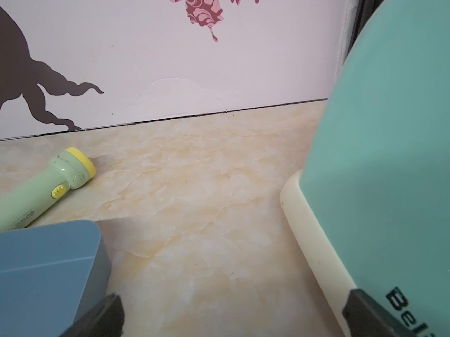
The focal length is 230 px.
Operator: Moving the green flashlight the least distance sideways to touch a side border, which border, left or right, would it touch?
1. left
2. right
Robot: 1.
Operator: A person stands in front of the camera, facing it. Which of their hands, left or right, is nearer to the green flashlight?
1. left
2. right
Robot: 2.
